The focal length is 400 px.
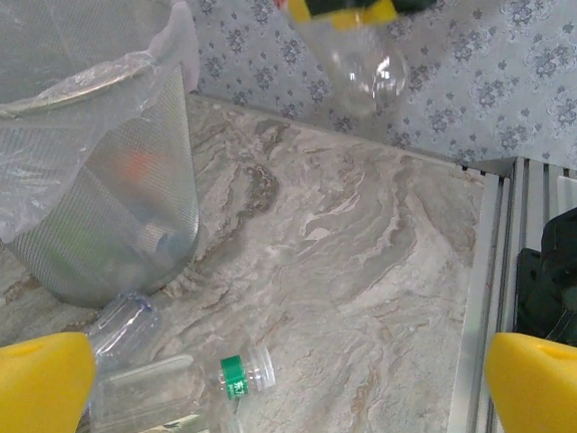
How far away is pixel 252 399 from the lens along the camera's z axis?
394mm

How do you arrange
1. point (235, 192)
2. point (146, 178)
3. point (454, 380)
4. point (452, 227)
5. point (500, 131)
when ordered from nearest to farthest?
point (146, 178), point (454, 380), point (452, 227), point (235, 192), point (500, 131)

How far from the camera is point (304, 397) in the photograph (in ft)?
1.303

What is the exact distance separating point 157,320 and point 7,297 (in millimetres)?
197

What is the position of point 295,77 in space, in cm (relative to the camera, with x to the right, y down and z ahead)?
(1.3, -26.5, 74.8)

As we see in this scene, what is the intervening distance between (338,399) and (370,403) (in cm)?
3.2

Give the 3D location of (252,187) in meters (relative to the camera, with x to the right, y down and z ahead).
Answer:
(-0.056, -0.045, 0.606)

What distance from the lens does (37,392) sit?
0.076 metres

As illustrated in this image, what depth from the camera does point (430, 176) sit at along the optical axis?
629 millimetres

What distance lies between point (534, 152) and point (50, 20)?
0.720 metres

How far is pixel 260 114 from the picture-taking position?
74.6 centimetres

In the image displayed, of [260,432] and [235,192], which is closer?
[260,432]

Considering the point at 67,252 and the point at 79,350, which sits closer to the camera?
the point at 79,350

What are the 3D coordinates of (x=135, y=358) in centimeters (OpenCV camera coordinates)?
(-16.4, 15.2, 42.1)

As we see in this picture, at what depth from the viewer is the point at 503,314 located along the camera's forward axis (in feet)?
1.537

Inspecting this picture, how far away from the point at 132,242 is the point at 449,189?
0.463 metres

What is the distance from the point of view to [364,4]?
25.8 centimetres

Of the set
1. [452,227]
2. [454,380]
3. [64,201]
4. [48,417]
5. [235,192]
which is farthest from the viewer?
[235,192]

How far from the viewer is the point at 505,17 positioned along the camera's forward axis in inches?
21.37

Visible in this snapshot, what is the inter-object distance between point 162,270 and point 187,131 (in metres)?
0.167

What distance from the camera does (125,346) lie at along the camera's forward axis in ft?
1.341

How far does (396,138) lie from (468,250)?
0.292 m

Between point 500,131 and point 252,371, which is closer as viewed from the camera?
point 252,371
